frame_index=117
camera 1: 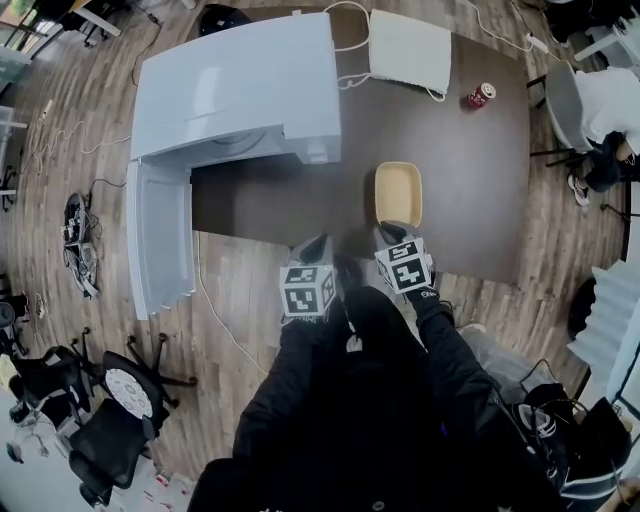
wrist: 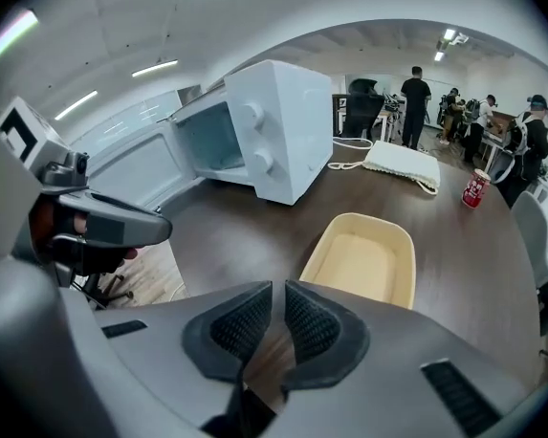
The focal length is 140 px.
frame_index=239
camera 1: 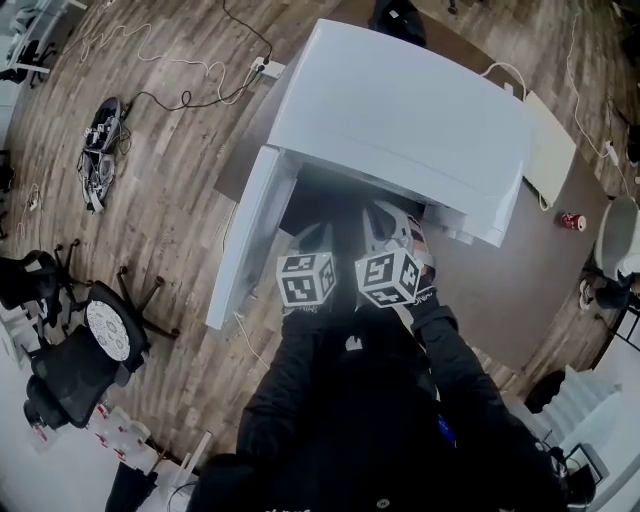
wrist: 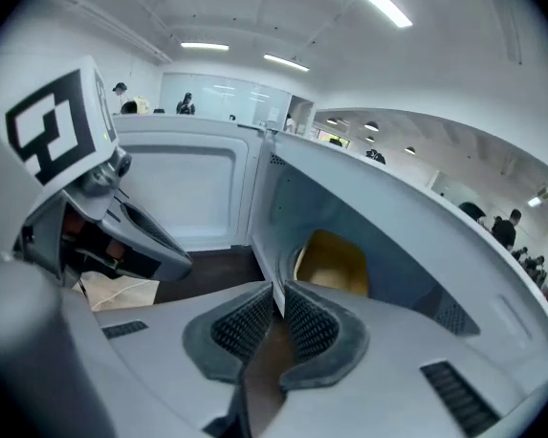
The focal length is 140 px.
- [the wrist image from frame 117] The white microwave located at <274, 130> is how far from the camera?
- ~188 mm.
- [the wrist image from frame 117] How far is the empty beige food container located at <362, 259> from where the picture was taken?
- ~169 mm.
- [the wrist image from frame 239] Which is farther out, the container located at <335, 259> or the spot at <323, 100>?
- The spot at <323, 100>.
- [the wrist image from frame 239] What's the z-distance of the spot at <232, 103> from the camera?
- ~3555 mm.
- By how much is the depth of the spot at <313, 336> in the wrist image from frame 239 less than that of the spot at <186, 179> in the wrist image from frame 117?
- 399 mm.
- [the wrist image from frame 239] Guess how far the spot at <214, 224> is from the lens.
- ~272 mm.
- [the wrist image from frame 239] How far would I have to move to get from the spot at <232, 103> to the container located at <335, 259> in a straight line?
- ~5040 mm.
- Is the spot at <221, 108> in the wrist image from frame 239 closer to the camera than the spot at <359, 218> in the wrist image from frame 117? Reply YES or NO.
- NO.
